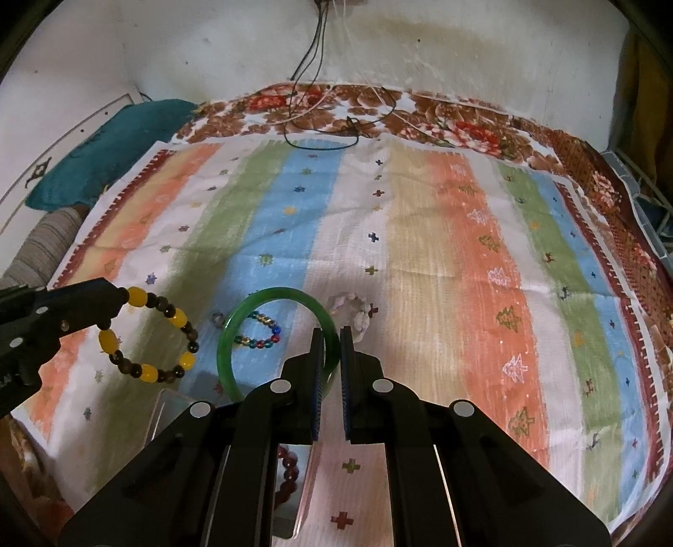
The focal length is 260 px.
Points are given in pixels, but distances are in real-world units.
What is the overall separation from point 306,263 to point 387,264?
10.5 centimetres

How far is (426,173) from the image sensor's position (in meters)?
0.48

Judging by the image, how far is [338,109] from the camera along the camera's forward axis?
67.4cm

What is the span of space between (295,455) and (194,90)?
1196mm

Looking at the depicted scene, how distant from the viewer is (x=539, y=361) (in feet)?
0.78

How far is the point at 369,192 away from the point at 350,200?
0.04 meters

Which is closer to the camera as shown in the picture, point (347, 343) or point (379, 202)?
point (347, 343)

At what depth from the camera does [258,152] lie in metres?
0.55

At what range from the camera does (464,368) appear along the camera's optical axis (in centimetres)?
24.4

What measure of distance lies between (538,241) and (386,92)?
2.059ft

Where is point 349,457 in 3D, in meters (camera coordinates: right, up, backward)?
(0.013, -0.167, -0.194)

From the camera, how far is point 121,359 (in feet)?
0.32

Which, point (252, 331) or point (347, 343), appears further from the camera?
point (252, 331)

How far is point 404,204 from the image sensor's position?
1.343 ft

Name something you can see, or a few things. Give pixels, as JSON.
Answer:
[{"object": "green bangle", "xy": [274, 294]}]

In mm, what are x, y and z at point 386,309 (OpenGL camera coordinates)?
(58, -39, -291)

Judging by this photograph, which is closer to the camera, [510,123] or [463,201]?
[463,201]

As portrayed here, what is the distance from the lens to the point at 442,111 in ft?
2.04
